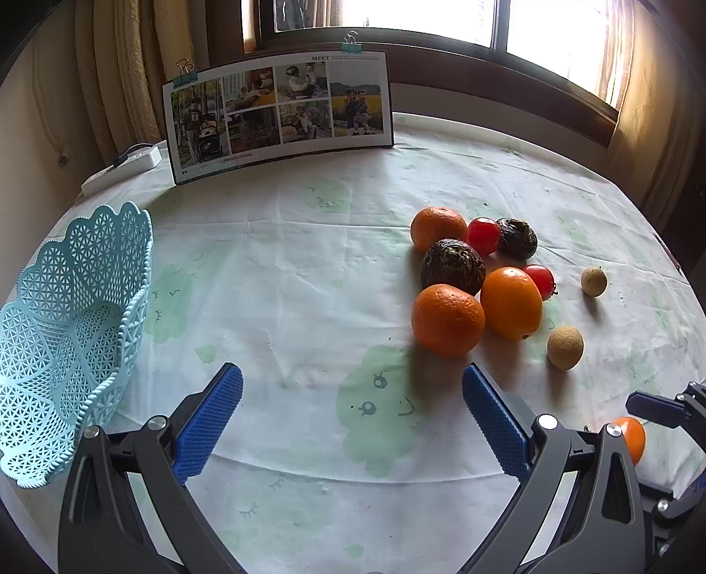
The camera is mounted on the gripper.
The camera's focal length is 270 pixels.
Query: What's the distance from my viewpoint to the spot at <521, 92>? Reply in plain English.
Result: Close to 19.1 in.
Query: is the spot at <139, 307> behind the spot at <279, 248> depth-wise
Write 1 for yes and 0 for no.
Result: 0
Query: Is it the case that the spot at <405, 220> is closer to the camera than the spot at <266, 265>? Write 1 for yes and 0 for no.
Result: 0
